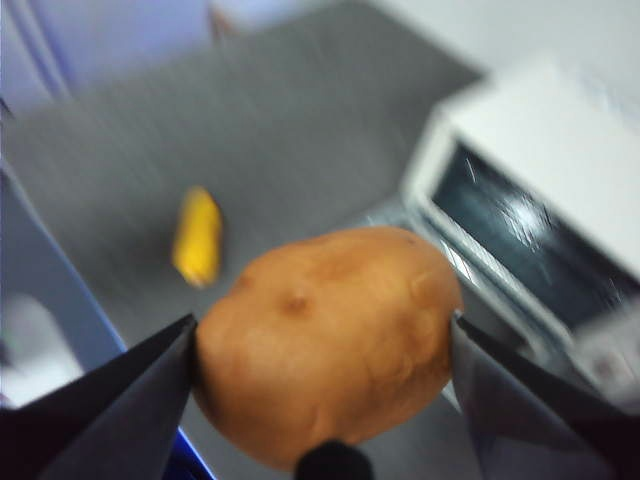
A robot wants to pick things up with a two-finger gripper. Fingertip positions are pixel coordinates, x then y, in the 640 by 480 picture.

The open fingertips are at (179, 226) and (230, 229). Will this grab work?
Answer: Yes

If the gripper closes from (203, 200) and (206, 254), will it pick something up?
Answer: No

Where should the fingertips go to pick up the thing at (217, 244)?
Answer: [[178, 236], [229, 240]]

